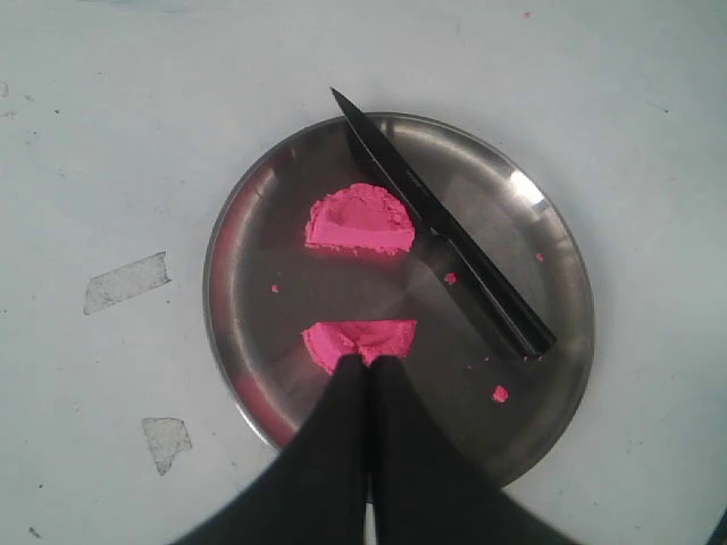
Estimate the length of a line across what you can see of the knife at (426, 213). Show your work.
True size ~ 21.7 cm
Edges: (342, 112), (543, 353)
Apparent size = sqrt((543 - 342)**2 + (353 - 112)**2) = 314 px
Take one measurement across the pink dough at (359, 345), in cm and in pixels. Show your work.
True size ~ 6.5 cm
Edges: (306, 348), (412, 343)
Apparent size = sqrt((412 - 306)**2 + (348 - 343)**2) = 106 px
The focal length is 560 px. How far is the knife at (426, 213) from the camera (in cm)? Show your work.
Distance from the camera = focal length * true size / apparent size = 560 * 21.7 / 314 = 38.7 cm
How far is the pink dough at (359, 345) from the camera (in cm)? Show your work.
Distance from the camera = focal length * true size / apparent size = 560 * 6.5 / 106 = 34.3 cm
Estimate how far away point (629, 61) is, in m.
0.508
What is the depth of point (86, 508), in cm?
29.2
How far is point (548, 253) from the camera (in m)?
0.406
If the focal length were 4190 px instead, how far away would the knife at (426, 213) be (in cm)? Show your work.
Distance from the camera = focal length * true size / apparent size = 4190 * 21.7 / 314 = 289.6 cm
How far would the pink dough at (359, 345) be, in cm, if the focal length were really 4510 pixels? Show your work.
Distance from the camera = focal length * true size / apparent size = 4510 * 6.5 / 106 = 276.6 cm
